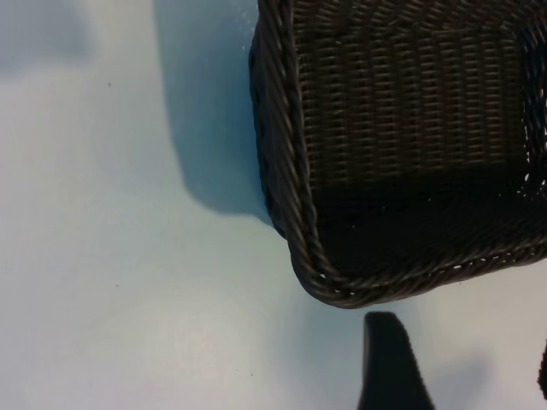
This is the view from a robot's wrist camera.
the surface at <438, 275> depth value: 17.1 cm
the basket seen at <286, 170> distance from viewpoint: 14.7 cm
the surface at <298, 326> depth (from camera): 21.1 cm
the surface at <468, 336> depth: 25.7 cm
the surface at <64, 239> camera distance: 16.4 cm
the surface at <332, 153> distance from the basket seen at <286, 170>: 5.5 cm
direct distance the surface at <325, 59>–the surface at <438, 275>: 10.1 cm
